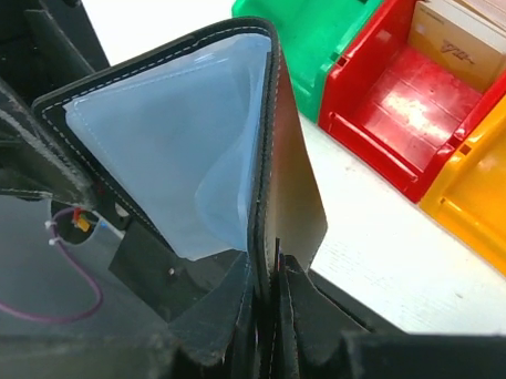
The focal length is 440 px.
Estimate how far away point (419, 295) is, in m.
0.406
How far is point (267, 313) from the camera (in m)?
0.105
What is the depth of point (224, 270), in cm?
49.2
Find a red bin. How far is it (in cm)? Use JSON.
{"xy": [394, 106], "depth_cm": 41.7}
